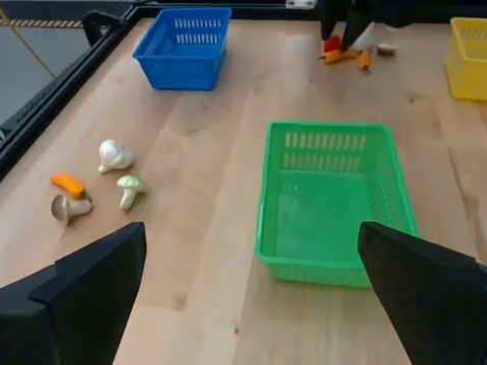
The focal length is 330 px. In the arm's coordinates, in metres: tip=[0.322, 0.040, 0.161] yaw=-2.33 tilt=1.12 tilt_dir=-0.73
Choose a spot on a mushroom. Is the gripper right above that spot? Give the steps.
Mushroom: at (117, 158)
Where the gripper would land: below the image
Gap right in the image ≈ -0.133 m
Gap up in the image ≈ 0.206 m
Image right, in the arm's axes = (cos(yaw), sin(yaw)) = (cos(-2.33), sin(-2.33)) = (-0.688, -0.725)
Image up, in the arm's axes = (-sin(yaw), cos(yaw)) = (0.725, -0.688)
Move = gap right × image right + gap up × image up = -0.133 × (-0.688, -0.725) + 0.206 × (0.725, -0.688) = (0.241, -0.045) m
New position = tip + move = (0.322, 0.040) + (0.241, -0.045) = (0.563, -0.005) m
Distance to move = √(0.241² + (-0.045)²) = 0.245 m
Lined up (within 0.02 m)? 0.245 ≥ 0.02, so no
